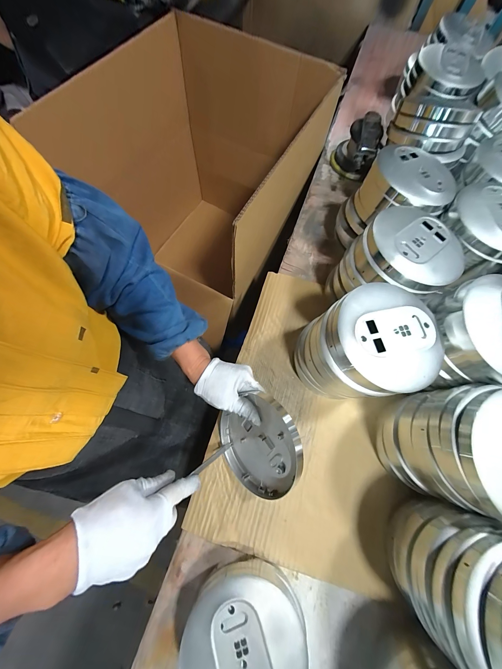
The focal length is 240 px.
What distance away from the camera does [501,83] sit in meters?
0.43

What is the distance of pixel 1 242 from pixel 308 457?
16.51 inches

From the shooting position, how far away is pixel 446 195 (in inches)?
14.55

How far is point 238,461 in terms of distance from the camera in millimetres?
364

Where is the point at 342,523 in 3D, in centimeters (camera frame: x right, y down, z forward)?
(13.1, 27.2, 34.6)

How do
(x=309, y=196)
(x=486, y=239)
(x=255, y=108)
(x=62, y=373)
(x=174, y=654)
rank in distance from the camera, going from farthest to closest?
(x=255, y=108) > (x=309, y=196) > (x=486, y=239) > (x=174, y=654) > (x=62, y=373)

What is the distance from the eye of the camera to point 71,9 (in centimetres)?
44.3

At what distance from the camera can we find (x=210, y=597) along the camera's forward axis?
0.28 metres

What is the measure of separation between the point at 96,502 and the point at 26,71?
2.917 ft

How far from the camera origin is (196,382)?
0.34m

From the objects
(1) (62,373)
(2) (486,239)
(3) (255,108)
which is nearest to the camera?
(1) (62,373)

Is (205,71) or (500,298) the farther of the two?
(205,71)

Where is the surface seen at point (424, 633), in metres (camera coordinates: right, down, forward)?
(0.196, 0.339, 0.272)

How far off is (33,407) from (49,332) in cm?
6.9

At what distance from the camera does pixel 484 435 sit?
247mm

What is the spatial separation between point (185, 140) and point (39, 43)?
1.301 ft

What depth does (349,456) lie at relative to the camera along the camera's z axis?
14.98 inches

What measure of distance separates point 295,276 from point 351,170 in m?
0.32

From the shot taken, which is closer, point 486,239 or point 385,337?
point 385,337

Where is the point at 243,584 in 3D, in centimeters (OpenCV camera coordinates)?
(-0.9, 28.9, 27.8)

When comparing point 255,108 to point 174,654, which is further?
point 255,108

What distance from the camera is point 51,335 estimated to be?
21.1cm

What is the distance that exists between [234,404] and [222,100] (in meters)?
0.78
